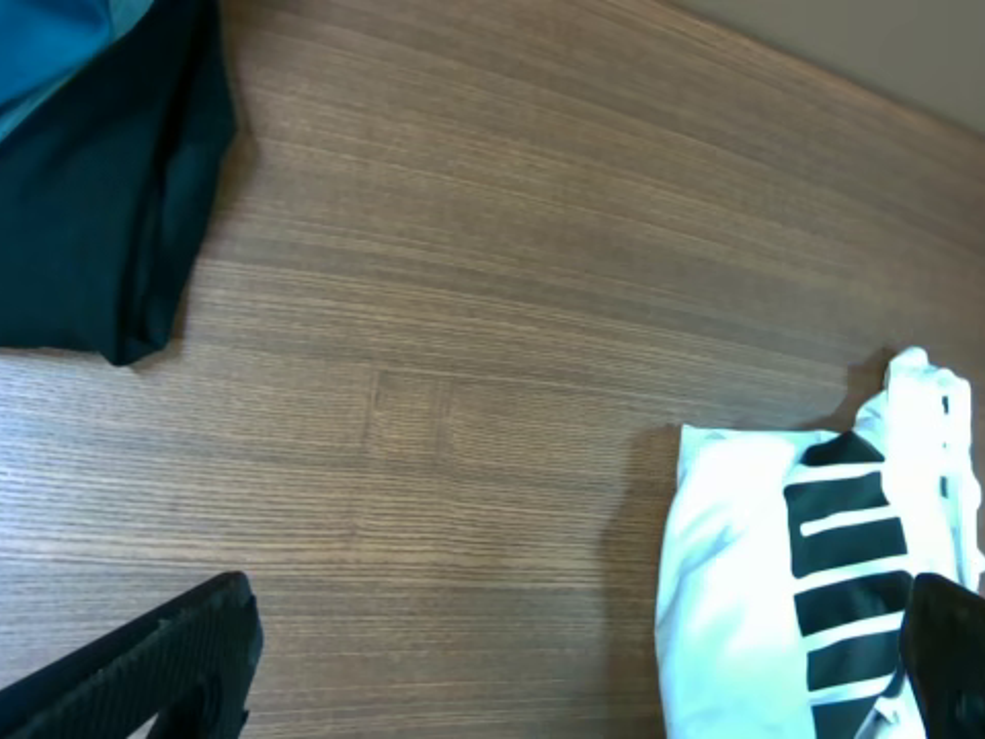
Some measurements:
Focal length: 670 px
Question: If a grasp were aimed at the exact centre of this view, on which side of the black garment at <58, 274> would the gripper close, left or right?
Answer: Right

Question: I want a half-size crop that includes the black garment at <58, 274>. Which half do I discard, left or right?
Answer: Right

